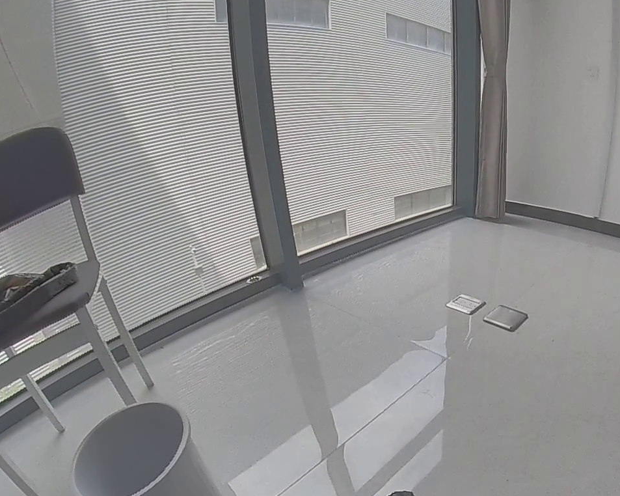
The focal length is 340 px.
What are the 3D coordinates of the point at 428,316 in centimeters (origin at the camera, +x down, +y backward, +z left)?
(22.9, -110.3, -40.4)

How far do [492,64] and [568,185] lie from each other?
952 millimetres

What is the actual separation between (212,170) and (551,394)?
143.0cm

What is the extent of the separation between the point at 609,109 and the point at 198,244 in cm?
240.0

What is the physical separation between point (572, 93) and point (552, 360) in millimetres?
1933

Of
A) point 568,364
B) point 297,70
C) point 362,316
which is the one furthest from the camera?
point 297,70

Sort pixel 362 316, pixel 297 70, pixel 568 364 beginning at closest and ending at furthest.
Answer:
1. pixel 568 364
2. pixel 362 316
3. pixel 297 70

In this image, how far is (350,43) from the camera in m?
1.66

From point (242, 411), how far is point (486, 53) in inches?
93.54

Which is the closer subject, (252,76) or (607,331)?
(607,331)

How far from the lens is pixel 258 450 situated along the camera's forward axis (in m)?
0.70

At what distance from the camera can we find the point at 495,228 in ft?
6.45

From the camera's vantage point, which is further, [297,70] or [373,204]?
[373,204]

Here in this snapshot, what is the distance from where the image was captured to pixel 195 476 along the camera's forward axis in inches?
18.70

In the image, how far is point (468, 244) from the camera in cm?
175.0

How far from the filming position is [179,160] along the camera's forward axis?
4.429 ft

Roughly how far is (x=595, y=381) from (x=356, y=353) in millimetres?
713

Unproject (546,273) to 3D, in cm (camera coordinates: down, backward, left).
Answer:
(6.5, -128.3, -105.0)

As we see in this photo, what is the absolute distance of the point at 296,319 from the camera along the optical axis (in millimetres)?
1257

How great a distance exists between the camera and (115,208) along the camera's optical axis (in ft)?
4.08

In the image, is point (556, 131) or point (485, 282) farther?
point (556, 131)

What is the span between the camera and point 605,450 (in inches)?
17.19

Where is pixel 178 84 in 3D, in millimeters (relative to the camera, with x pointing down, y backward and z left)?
(-625, -1296, 514)
